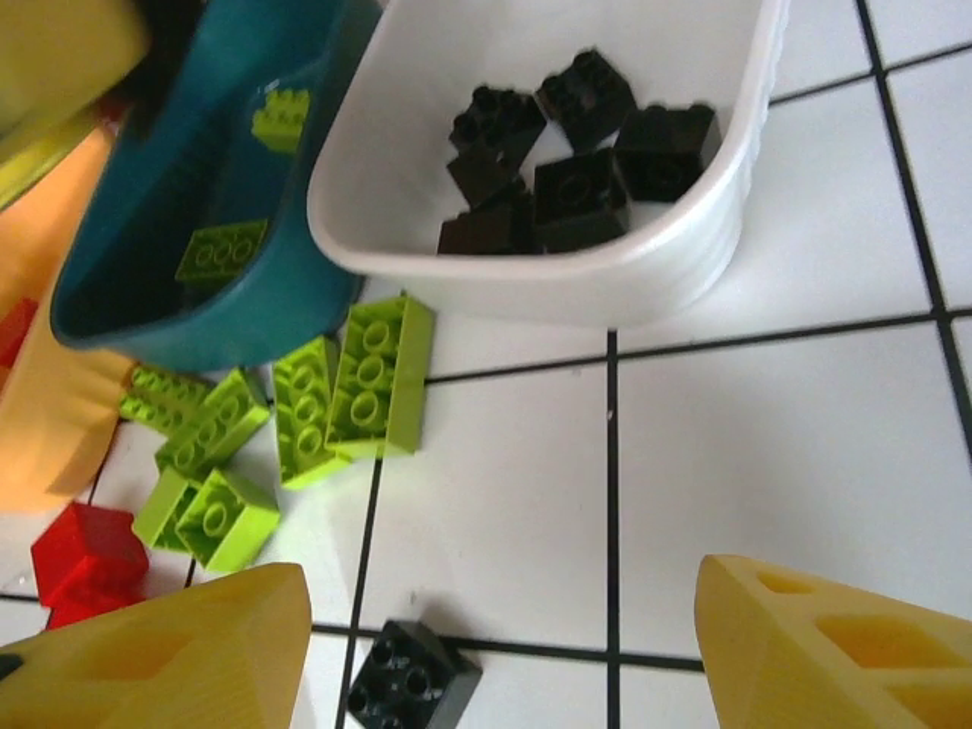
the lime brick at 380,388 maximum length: 6.6 centimetres
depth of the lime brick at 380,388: 24.3 centimetres
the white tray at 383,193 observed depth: 26.2 centimetres
